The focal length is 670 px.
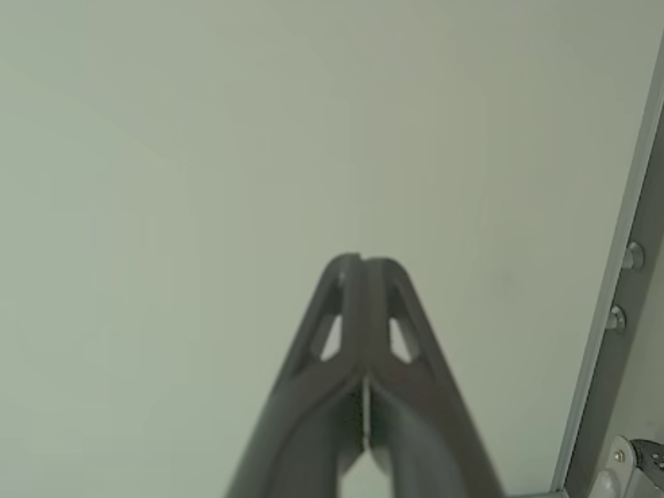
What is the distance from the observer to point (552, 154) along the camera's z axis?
28.56 inches

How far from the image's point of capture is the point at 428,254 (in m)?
0.777

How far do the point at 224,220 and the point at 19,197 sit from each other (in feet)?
0.715

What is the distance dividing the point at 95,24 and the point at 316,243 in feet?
1.049

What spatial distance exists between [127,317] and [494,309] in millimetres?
449

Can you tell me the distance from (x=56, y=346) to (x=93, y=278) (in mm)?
107

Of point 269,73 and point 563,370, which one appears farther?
point 563,370

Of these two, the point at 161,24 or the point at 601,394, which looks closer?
the point at 161,24

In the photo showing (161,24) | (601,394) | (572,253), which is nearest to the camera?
(161,24)

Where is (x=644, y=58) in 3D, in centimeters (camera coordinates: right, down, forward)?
(32.6, -19.9, 68.1)

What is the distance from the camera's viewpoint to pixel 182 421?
0.860m

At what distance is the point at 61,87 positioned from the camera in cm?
66.3

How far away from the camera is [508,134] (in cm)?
71.3

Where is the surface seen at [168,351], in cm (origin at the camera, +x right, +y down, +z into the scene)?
(-20.2, 12.6, 81.0)

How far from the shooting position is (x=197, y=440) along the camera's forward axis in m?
0.877

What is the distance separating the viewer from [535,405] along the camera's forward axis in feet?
2.942

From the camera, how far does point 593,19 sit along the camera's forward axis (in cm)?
66.2

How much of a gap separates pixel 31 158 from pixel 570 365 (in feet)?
2.300

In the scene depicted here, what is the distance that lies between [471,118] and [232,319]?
0.364 metres

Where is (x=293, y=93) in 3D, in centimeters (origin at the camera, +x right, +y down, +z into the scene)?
(-3.9, -16.1, 68.4)

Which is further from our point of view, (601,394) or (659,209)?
(601,394)

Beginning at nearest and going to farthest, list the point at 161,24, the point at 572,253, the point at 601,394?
the point at 161,24 < the point at 572,253 < the point at 601,394

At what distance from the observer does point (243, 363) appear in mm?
829
